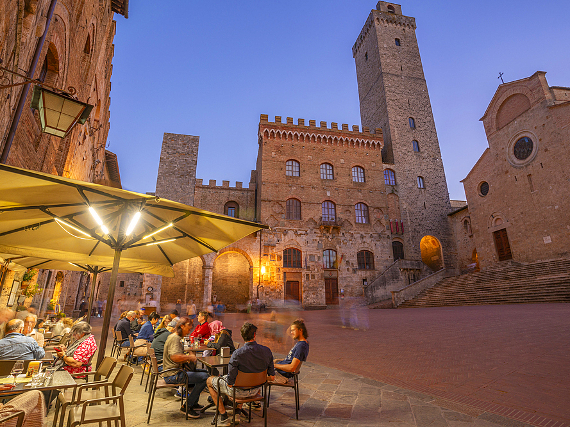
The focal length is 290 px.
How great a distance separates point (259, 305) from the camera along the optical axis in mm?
19097

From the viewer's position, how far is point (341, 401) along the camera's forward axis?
12.4ft

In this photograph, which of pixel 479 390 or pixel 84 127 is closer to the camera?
pixel 479 390

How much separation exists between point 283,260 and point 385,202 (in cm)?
965

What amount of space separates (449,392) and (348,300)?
1724 centimetres

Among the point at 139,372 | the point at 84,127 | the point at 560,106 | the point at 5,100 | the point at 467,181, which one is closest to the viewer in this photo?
the point at 5,100

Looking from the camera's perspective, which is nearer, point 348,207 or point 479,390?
point 479,390

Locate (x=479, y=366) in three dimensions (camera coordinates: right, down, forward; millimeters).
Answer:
(3115, 2459, 4733)

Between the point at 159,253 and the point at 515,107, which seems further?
the point at 515,107

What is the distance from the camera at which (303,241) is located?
21.6 m

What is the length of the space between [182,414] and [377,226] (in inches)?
839

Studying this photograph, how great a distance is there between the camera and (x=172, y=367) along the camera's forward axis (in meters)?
3.72

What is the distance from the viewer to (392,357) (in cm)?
581

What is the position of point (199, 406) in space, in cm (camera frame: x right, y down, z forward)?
(-109, 245, 372)

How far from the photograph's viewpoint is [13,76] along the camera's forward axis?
15.6ft

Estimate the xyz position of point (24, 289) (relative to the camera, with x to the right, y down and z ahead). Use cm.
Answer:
(-784, 230, 876)

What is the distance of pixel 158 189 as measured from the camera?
66.5 ft

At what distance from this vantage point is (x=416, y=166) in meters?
25.5

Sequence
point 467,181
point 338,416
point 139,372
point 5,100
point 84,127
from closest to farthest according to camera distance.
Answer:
point 338,416 < point 5,100 < point 139,372 < point 84,127 < point 467,181

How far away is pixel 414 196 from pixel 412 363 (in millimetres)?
21529

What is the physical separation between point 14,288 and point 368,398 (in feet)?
31.1

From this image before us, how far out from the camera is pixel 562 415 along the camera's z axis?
9.90 ft

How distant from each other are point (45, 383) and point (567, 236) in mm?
22336
